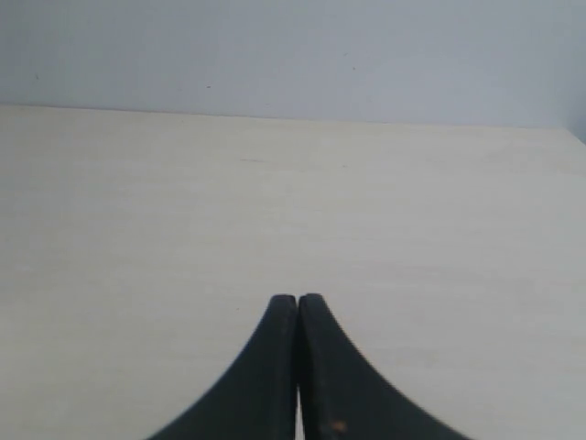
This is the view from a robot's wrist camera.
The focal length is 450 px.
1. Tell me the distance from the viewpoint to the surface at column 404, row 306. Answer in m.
approximately 0.375 m
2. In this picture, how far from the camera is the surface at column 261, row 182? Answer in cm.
approximately 52.8 cm
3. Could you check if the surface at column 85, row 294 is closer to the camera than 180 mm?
nope
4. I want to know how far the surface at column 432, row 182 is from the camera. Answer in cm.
approximately 55.0 cm
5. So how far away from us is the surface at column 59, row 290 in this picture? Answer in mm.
approximately 370 mm
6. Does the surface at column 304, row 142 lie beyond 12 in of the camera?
yep
